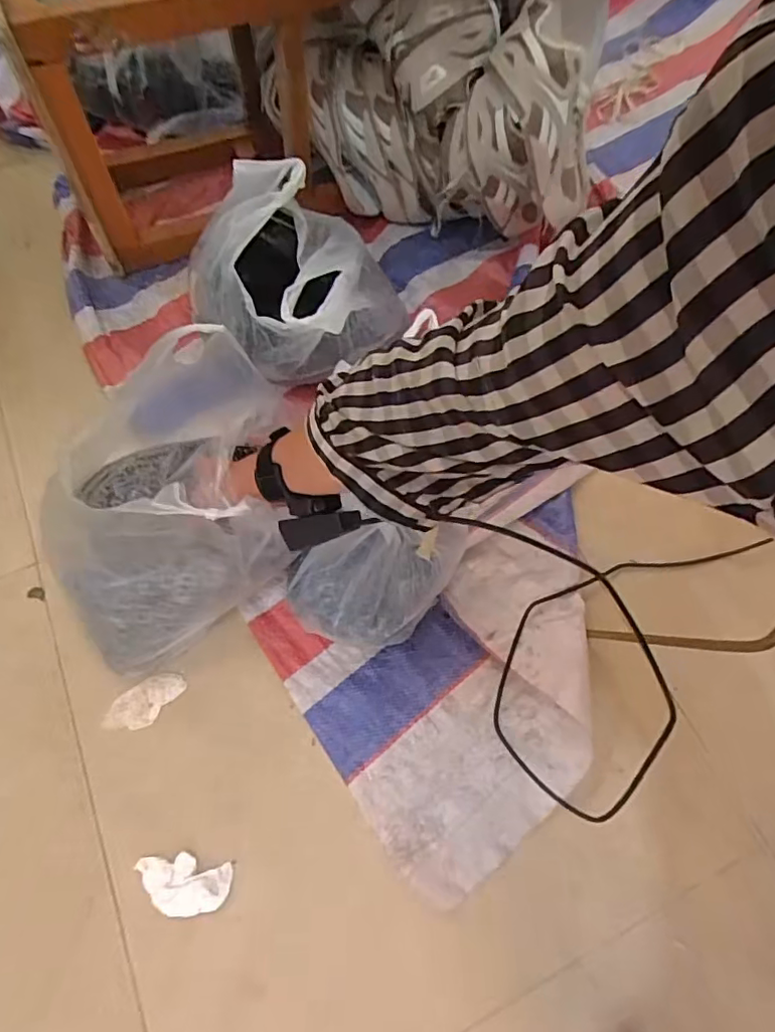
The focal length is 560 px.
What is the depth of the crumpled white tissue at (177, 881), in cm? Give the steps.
Edge pixels: (133, 868), (234, 868)
Real span: about 9.6 cm
Span in the image = 234 - 133 = 101 px
Distance from the camera = focal length * real span / span in the image = 560 * 9.6 / 101 = 53.2 cm
